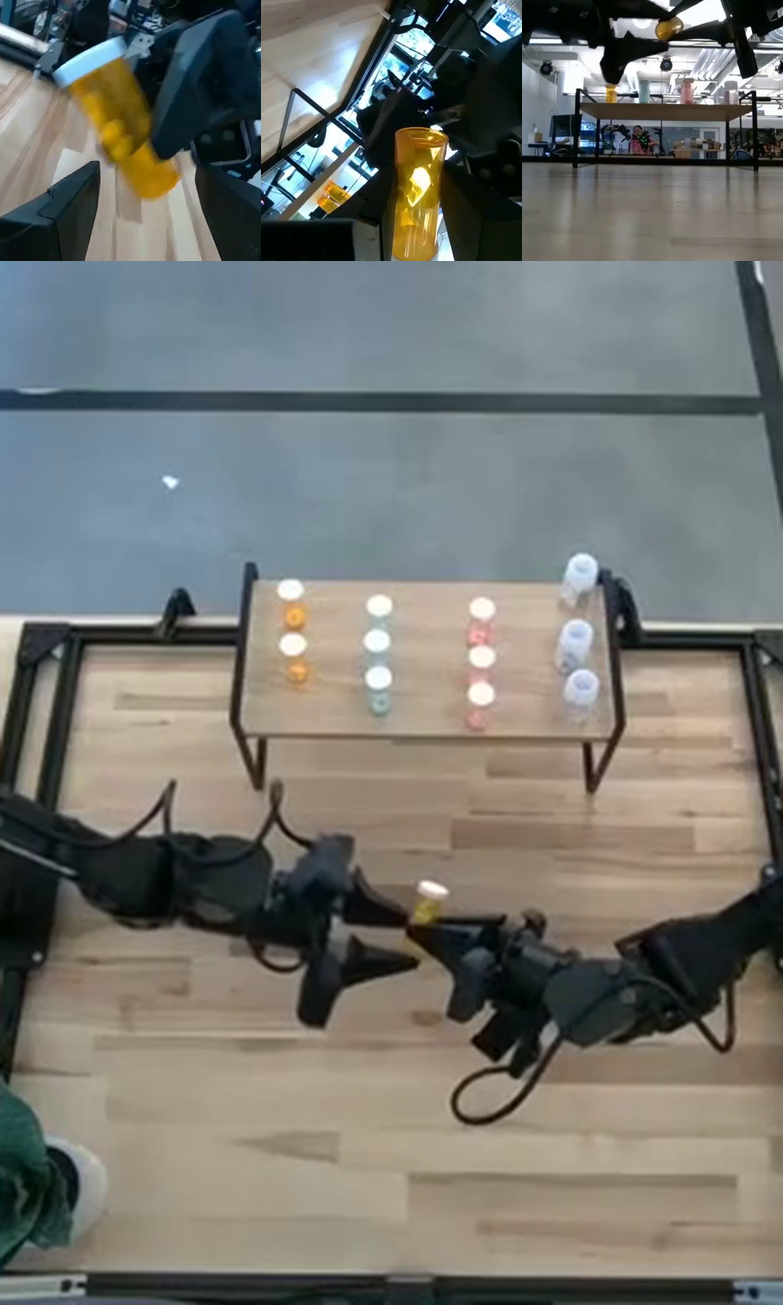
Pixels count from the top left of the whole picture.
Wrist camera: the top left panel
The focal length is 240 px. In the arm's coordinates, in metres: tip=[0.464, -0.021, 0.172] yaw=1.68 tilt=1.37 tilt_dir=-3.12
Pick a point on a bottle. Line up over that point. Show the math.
Bottle: at (116, 123)
Where the gripper would land: (152, 173)
Offset right in the picture ≈ -0.027 m
Offset up in the picture ≈ -0.004 m
Picture right, in the arm's axes = (cos(yaw), sin(yaw)) = (cos(1.68), sin(1.68)) = (-0.109, 0.994)
Picture up, in the arm's axes = (-sin(yaw), cos(yaw)) = (-0.994, -0.109)
Move = offset right × picture right + offset up × picture up = -0.027 × (-0.109, 0.994) + (-0.004) × (-0.994, -0.109) = (0.007, -0.026) m
Target = tip + move = (0.464, -0.021) + (0.007, -0.026) = (0.471, -0.047) m
Length of the move = √(0.007² + (-0.026)²) = 0.027 m
Lined up before moving (within 0.02 m)? 0.027 ≥ 0.02, so no
